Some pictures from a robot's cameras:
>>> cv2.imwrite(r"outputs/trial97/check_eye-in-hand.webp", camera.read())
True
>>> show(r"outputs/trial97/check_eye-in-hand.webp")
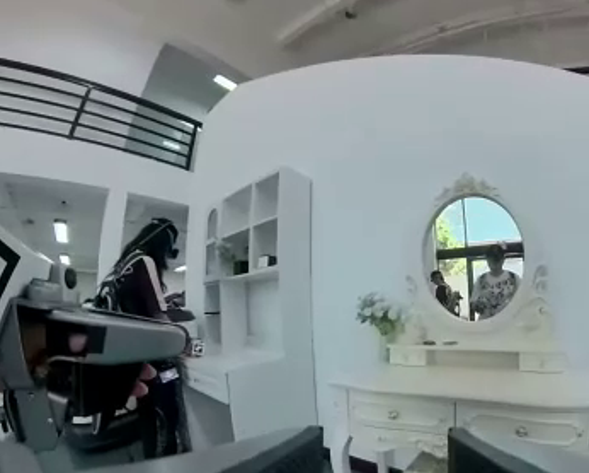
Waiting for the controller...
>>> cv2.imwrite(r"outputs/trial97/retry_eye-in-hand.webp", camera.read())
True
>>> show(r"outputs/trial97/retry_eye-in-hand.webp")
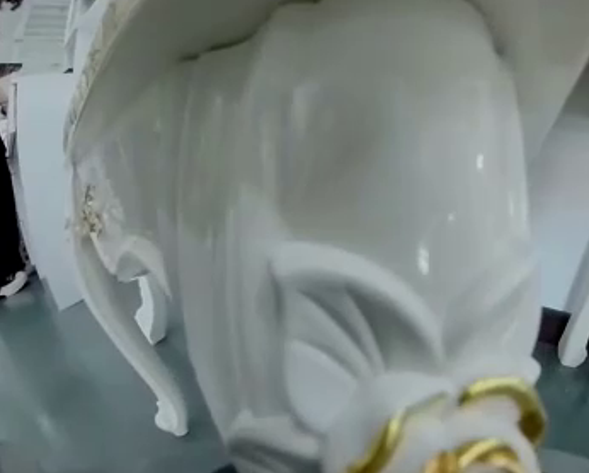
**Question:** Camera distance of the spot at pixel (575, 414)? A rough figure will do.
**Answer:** 0.2m

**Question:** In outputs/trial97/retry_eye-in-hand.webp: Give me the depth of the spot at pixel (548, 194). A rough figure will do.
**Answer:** 0.4m

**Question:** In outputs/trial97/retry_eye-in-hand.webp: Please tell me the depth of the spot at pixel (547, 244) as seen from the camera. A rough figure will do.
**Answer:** 0.4m

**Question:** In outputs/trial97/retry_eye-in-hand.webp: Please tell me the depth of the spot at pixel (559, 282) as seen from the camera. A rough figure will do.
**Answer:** 0.4m

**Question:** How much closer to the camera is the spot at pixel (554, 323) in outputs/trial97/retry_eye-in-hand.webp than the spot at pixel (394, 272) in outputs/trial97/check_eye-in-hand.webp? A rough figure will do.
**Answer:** 0.8m

